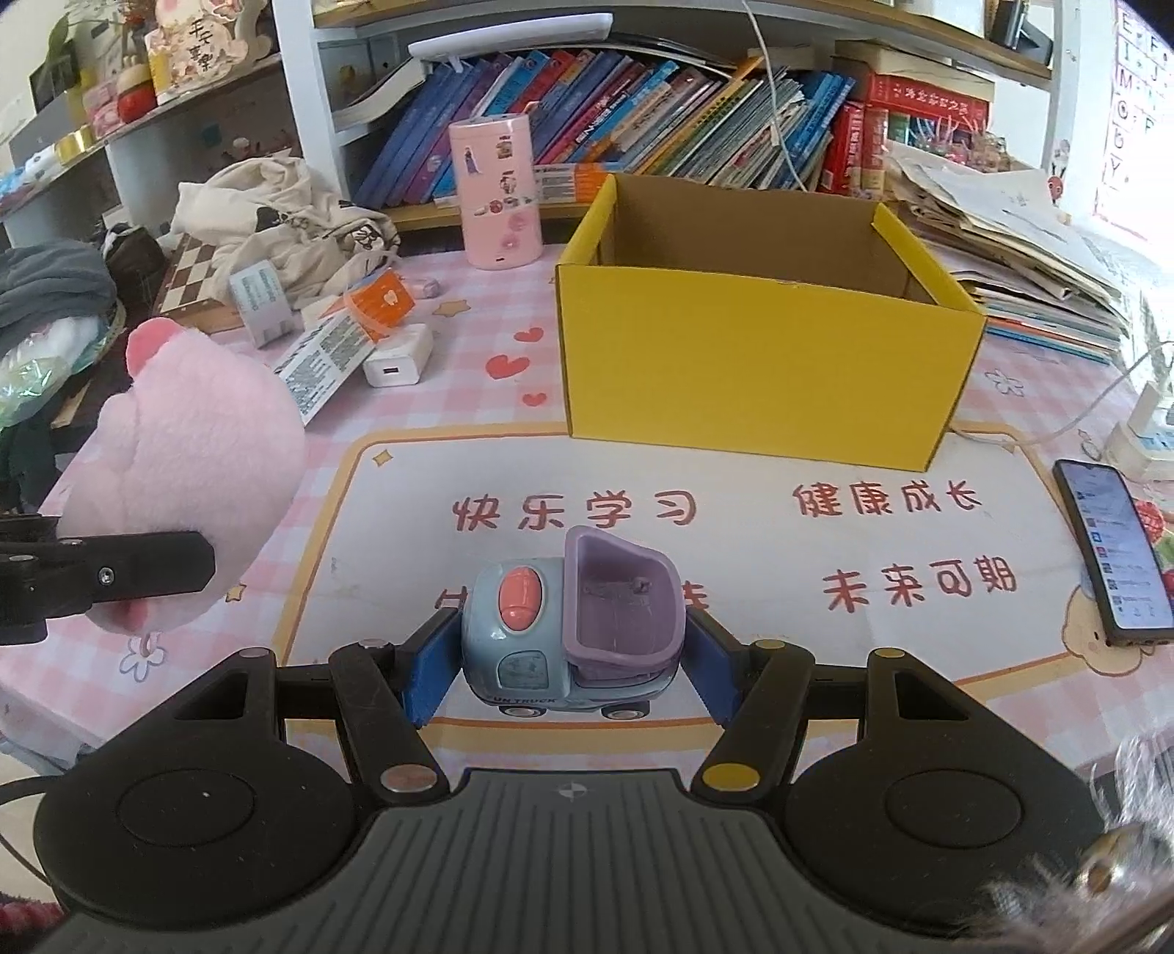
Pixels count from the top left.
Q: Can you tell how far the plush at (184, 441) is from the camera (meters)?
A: 0.132 meters.
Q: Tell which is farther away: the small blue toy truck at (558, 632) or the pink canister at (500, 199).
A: The pink canister.
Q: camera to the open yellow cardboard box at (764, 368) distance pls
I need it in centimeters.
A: 27.7 centimeters.
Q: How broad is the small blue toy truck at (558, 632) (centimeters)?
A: 5.2 centimeters.
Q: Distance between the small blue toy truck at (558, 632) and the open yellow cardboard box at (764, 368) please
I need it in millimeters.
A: 215 millimeters.
